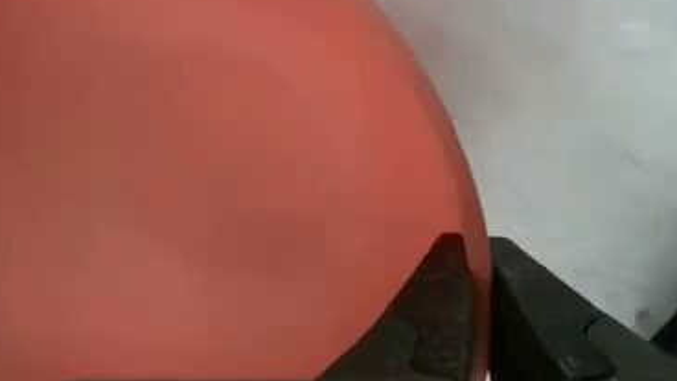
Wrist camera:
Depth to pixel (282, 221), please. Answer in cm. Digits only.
14.9
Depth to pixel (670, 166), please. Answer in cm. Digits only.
17.9
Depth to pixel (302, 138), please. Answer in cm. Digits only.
13.7
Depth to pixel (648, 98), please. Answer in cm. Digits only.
17.2
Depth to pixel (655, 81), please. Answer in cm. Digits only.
16.9
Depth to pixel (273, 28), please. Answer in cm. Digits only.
12.4
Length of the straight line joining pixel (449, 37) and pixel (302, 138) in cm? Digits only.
7.0
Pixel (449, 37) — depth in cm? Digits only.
18.0
